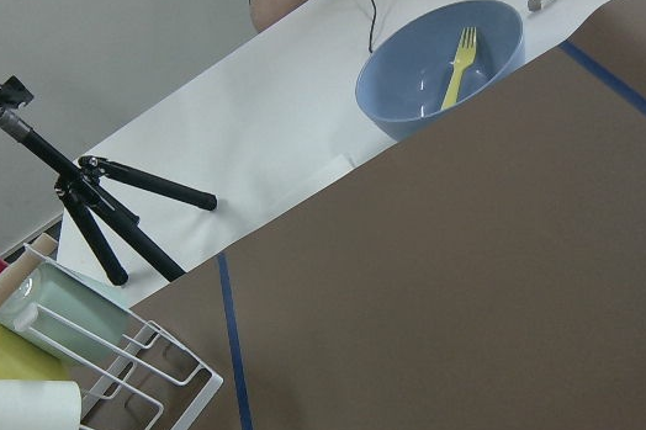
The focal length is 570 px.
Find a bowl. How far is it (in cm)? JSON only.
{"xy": [402, 81], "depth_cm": 69.2}
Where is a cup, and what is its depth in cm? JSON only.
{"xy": [21, 424], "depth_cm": 39.7}
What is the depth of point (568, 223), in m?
0.42
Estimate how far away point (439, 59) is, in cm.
69.2
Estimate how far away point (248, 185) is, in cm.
83.2
